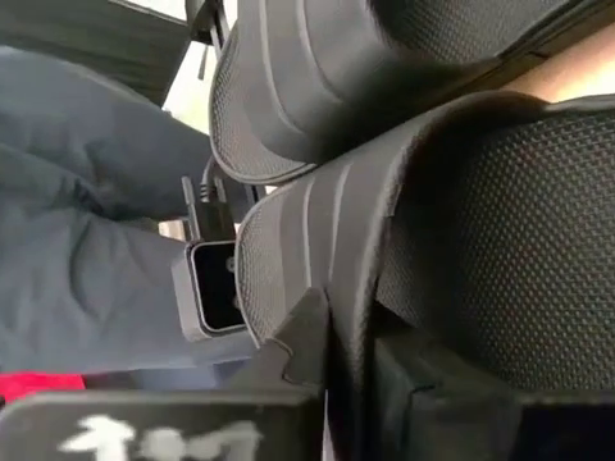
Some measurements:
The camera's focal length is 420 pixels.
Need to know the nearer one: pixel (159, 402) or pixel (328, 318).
Pixel (159, 402).
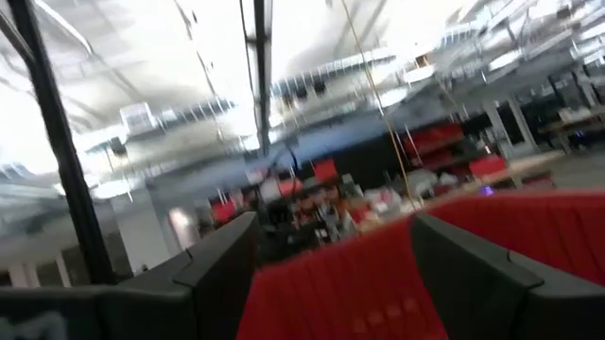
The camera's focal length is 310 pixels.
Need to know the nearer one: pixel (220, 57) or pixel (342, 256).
Pixel (342, 256).
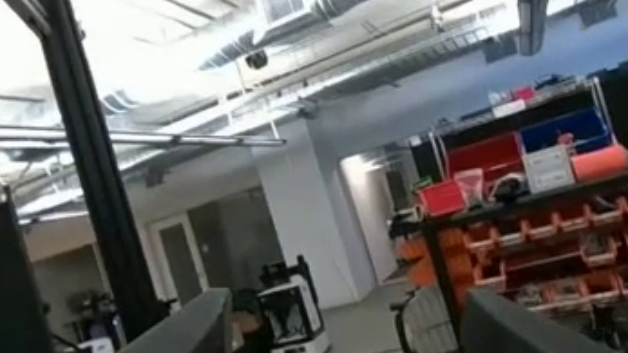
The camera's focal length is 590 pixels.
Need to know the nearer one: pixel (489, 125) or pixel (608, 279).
Pixel (608, 279).
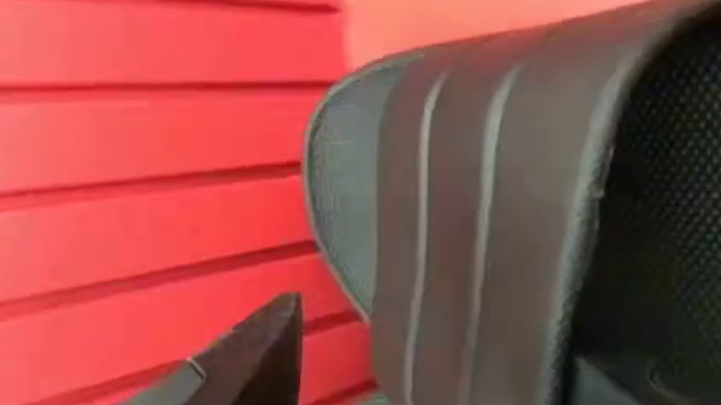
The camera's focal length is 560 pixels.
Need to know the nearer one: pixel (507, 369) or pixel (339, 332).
Pixel (507, 369).
